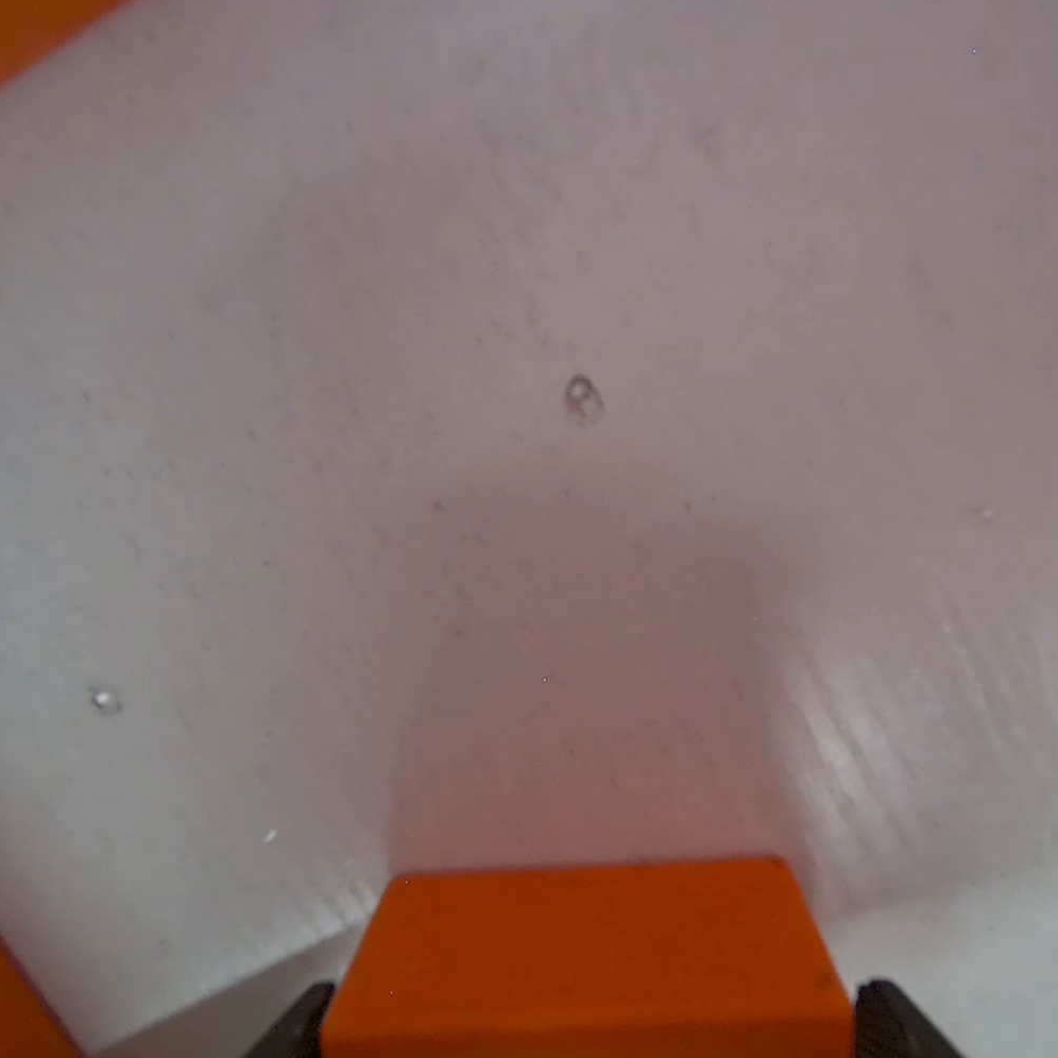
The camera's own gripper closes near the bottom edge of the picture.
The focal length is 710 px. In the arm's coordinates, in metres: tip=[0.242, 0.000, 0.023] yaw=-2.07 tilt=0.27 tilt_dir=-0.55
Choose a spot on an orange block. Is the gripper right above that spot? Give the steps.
Orange block: at (583, 973)
Going straight down, the gripper lands at: (617, 1022)
Error right in the picture: about -0.004 m
Error up in the picture: about 0.013 m
Picture right, in the arm's axes = (cos(yaw), sin(yaw)) = (cos(-2.07), sin(-2.07)) = (-0.479, -0.878)
Picture up, in the arm's axes = (-sin(yaw), cos(yaw)) = (0.878, -0.479)
Move = error right * picture right + error up * picture up = -0.004 * (-0.479, -0.878) + 0.013 * (0.878, -0.479) = (0.013, -0.003) m
Target = tip + move = (0.242, 0.000) + (0.013, -0.003) = (0.255, -0.003) m
Distance to move = sqrt(0.013^2 + (-0.003)^2) = 0.013 m
Lined up (within 0.02 m)? 0.013 < 0.02, so yes
